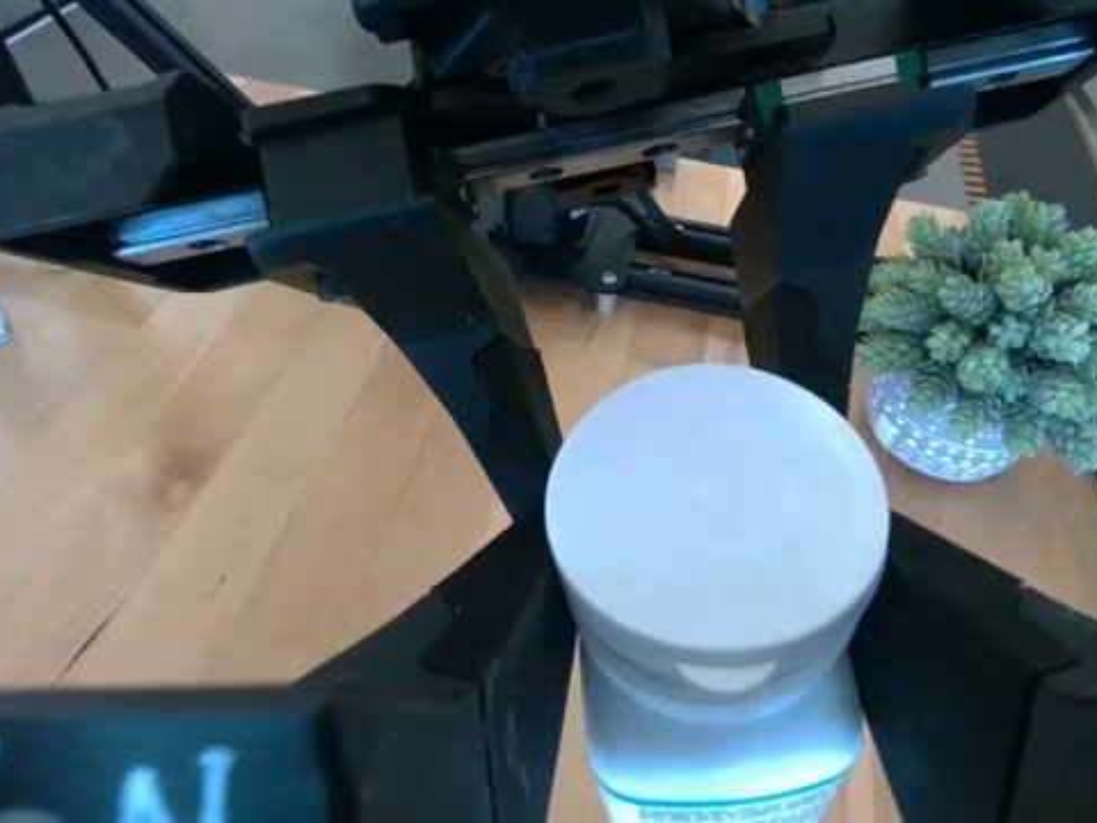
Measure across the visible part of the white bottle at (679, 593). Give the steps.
Actual size ≈ 3.2 cm
Opposite edges: (567, 593), (871, 593)
Apparent size = 871 - 567 = 304 px
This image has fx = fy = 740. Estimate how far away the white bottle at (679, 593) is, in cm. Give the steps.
Depth = focal length * actual size / apparent size = 740 * 3.2 / 304 = 7.8 cm
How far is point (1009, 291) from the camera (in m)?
0.323
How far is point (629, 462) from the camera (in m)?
0.087
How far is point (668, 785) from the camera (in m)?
0.089
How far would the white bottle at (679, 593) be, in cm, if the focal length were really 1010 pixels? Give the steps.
Depth = focal length * actual size / apparent size = 1010 * 3.2 / 304 = 10.6 cm
